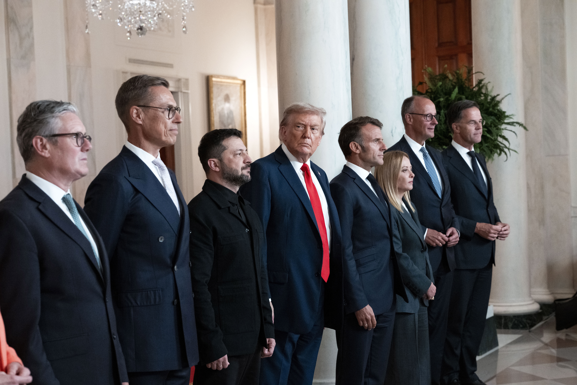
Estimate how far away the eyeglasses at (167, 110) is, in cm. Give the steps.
Edge pixels: (136, 106), (180, 108)
Real size ≈ 16.0 cm
Apparent size = sqrt((180 - 136)^2 + (108 - 106)^2) = 44 px
Focal length ≈ 1120 px
Distance = focal length * real size / apparent size = 1120 * 16.0 / 44 = 407.3 cm
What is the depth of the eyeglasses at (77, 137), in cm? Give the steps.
Edge pixels: (49, 136), (91, 139)
Real size ≈ 13.8 cm
Apparent size = sqrt((91 - 49)^2 + (139 - 136)^2) = 42 px
Distance = focal length * real size / apparent size = 1120 * 13.8 / 42 = 368.0 cm
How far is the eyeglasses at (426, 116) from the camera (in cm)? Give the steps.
Edge pixels: (406, 113), (440, 115)
Real size ≈ 20.3 cm
Apparent size = sqrt((440 - 406)^2 + (115 - 113)^2) = 34 px
Distance = focal length * real size / apparent size = 1120 * 20.3 / 34 = 668.7 cm
